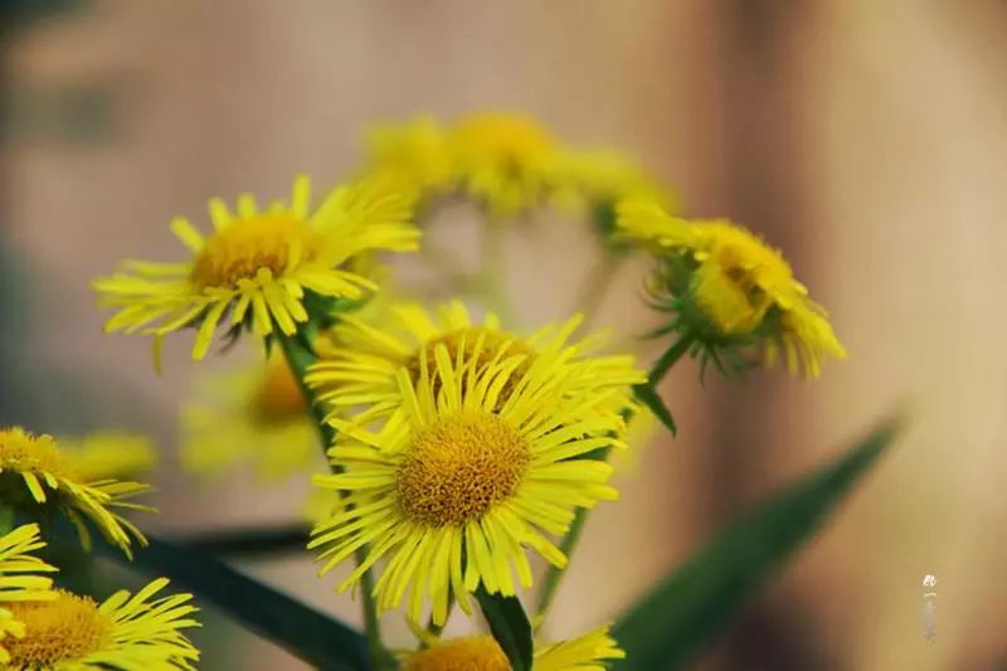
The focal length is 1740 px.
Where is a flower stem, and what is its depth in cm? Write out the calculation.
Pixel: (329, 437)
Opposite edges: (293, 336), (387, 666)
Size in the image = √((387 − 293)² + (666 − 336)²) = 343 px
Physical size ≈ 3.6 cm
Distance from the camera = focal length × physical size ÷ size in the image = 1740 × 3.6 ÷ 343 = 18.3 cm
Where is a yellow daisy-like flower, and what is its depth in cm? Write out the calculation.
Pixel: (458, 334)
Opposite edges: (310, 369), (630, 356)
Size in the image = √((630 − 310)² + (369 − 356)²) = 320 px
Physical size ≈ 3.3 cm
Distance from the camera = focal length × physical size ÷ size in the image = 1740 × 3.3 ÷ 320 = 17.9 cm
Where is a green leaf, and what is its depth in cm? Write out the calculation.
Pixel: (738, 564)
Opposite edges: (619, 667), (896, 423)
Size in the image = √((896 − 619)² + (667 − 423)²) = 369 px
Physical size ≈ 4.5 cm
Distance from the camera = focal length × physical size ÷ size in the image = 1740 × 4.5 ÷ 369 = 21.2 cm
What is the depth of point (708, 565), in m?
0.213
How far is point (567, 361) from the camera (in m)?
0.168
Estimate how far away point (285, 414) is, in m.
0.247
